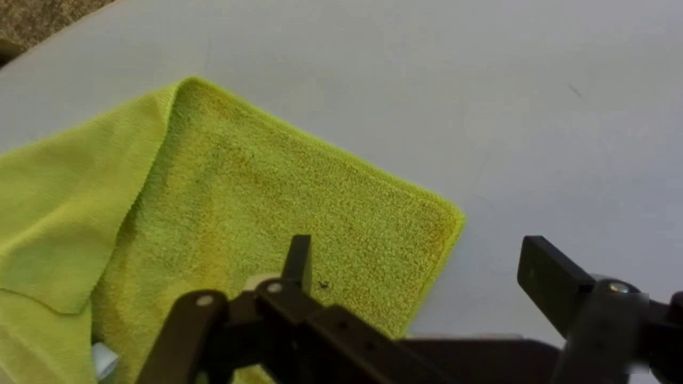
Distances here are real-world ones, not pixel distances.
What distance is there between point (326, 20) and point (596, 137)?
0.17 meters

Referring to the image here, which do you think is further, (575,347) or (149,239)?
(149,239)

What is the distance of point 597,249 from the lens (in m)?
0.22

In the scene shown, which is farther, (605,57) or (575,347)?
(605,57)

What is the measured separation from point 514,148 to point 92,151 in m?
0.26

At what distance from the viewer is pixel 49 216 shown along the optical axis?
251 millimetres

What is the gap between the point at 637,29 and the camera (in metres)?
0.21

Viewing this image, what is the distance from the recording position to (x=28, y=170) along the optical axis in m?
0.25

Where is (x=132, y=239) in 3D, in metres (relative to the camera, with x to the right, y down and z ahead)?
(-0.135, 0.029, 0.250)

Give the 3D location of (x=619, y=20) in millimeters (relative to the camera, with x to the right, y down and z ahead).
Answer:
(147, -93, 209)

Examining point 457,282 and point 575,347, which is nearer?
point 575,347

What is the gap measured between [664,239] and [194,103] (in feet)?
0.93

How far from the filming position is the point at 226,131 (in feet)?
0.78

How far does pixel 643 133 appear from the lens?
212 mm

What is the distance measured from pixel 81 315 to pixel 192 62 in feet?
0.58

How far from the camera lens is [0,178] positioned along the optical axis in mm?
253

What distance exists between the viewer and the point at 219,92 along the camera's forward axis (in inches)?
9.39
